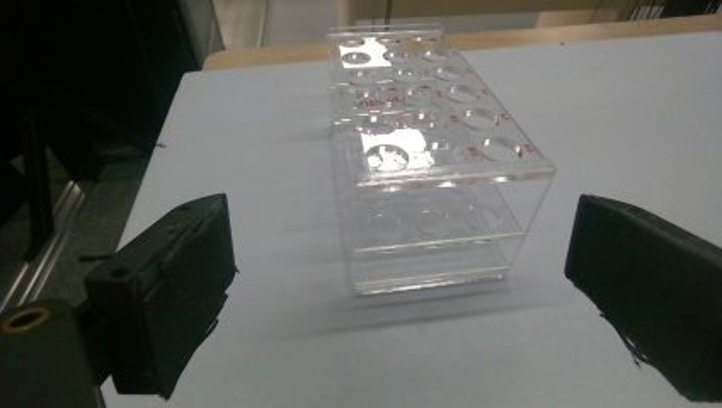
Estimate how far from the lens the spot at pixel (467, 22) is.
Answer: 2.253 m
Which has more distance from the camera: the spot at pixel (67, 276) or the spot at pixel (705, 116)?
Answer: The spot at pixel (67, 276)
Checking: how far is the spot at pixel (479, 128) from my camera right now?
Answer: 0.164 m
Tell me which of the spot at pixel (177, 140) and the spot at pixel (414, 97) sits nearer to the lens.
Answer: The spot at pixel (414, 97)
distance from camera to the spot at pixel (310, 366)?
Answer: 0.158 m
